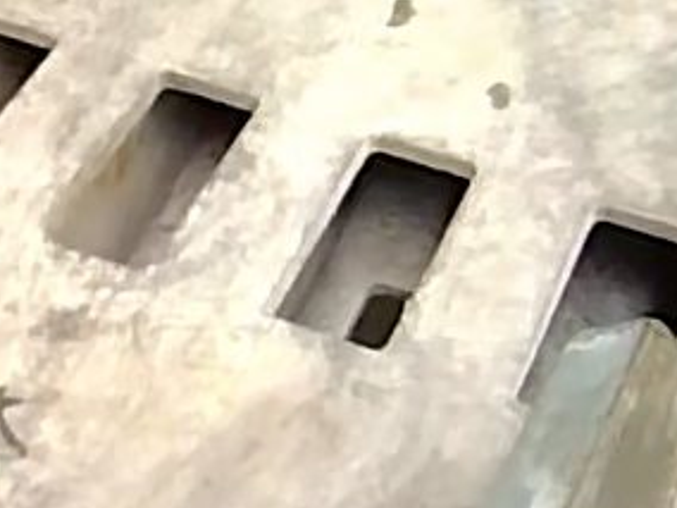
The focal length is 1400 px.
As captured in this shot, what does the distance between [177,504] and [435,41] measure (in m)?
0.268

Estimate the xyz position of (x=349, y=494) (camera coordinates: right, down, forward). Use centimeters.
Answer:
(0.4, 9.0, 52.7)

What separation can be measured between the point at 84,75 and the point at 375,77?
138 millimetres

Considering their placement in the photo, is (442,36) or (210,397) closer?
(210,397)

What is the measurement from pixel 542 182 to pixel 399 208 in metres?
0.138

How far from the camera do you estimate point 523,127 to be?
2.098 feet

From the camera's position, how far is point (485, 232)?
60.5 cm

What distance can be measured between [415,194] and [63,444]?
271 millimetres

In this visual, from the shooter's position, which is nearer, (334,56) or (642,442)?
(642,442)

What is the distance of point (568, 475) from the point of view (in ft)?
1.388

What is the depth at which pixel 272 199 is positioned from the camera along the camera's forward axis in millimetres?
620

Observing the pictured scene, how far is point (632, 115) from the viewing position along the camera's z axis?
0.643m

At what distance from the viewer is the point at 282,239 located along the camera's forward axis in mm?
603

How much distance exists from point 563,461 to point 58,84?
346 mm

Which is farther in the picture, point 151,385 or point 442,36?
point 442,36

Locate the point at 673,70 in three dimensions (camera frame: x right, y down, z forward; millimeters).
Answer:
(160, -88, 658)

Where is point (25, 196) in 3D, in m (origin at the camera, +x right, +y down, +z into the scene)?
(-0.137, -0.025, 0.625)

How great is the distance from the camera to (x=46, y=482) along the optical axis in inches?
21.21

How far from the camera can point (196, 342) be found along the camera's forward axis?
575mm

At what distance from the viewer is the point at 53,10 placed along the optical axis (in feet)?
2.310

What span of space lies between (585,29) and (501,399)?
0.711 feet

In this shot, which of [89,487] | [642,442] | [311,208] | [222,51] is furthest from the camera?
[222,51]

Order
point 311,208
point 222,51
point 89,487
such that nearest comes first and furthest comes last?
point 89,487
point 311,208
point 222,51
